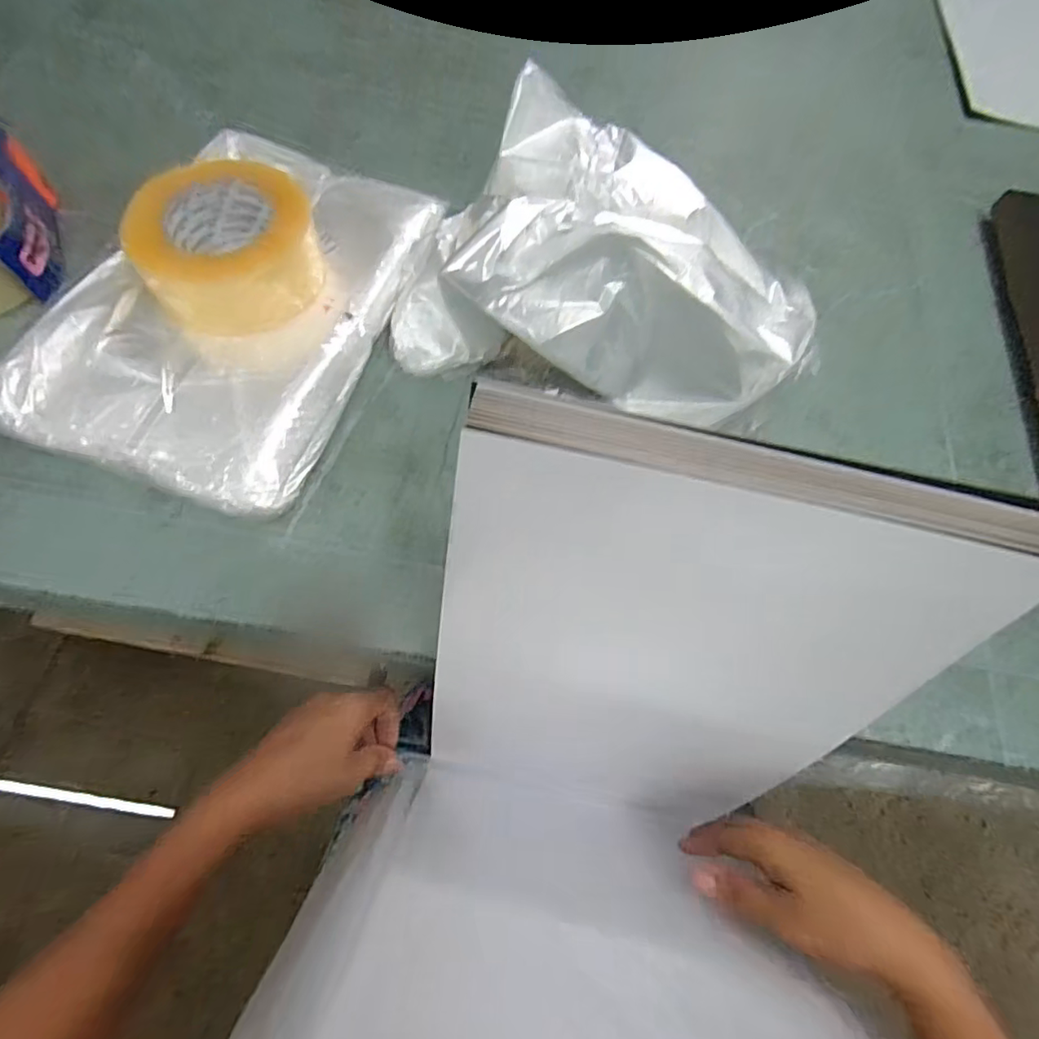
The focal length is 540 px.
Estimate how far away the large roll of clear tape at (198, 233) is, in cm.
41.4
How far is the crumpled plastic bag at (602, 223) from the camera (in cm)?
41.8
